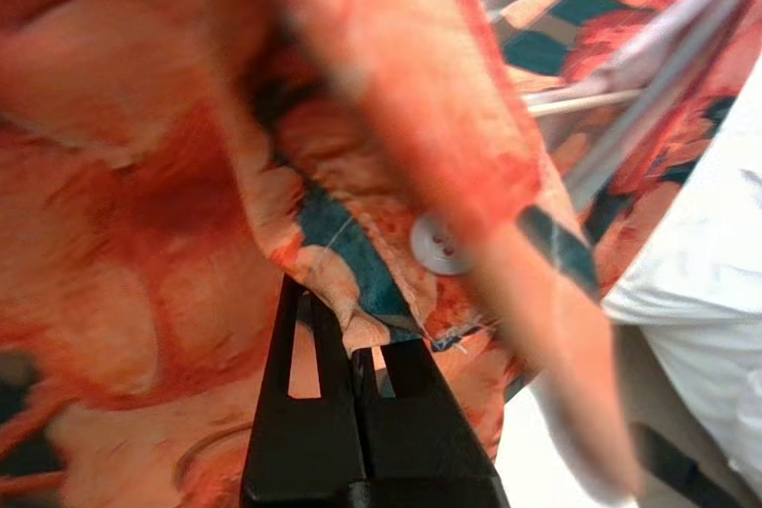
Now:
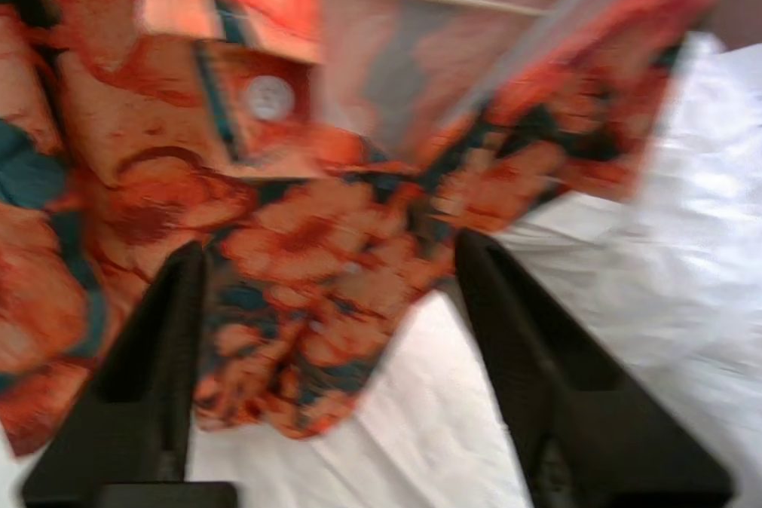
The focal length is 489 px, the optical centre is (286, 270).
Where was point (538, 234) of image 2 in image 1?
[675, 304]
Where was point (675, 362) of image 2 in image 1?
out of view
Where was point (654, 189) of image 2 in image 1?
out of view
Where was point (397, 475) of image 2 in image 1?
out of view
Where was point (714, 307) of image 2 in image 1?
out of view
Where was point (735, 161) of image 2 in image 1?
out of view
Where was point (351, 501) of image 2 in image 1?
out of view
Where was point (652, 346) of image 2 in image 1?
out of view
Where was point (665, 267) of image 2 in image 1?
out of view
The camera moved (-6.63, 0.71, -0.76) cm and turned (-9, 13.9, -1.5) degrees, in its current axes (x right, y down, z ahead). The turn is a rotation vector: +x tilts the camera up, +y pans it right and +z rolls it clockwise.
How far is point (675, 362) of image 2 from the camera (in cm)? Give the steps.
In image 1: out of view, so can't triangulate
Depth ≈ 95.1 cm
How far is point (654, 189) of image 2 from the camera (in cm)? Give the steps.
In image 1: out of view, so can't triangulate
Depth ≈ 97.7 cm
